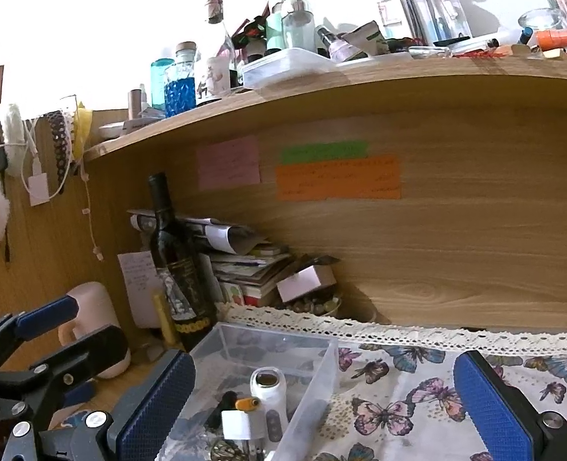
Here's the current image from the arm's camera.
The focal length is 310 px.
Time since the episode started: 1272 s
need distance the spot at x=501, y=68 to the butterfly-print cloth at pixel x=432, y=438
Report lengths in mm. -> 344 mm
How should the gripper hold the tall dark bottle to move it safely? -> Firmly around the body, kept upright.
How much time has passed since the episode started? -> 1272 s
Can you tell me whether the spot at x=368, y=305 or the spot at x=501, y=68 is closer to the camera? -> The spot at x=501, y=68
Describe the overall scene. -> A wooden corner unit has a curved upper shelf crowded with bottles, jars and pens, and coloured paper notes stuck to the panel below it. Underneath are a dark bottle, a pile of papers and a clear bin of small items beside a lace-edged cloth printed with butterflies. Black and blue gripper fingers show at the lower left and right.
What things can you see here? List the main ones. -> There is a dark bottle, a clear plastic bin with small items in it, a mug, a stack of papers, a patterned cloth, sticky notes and a cluttered shelf.
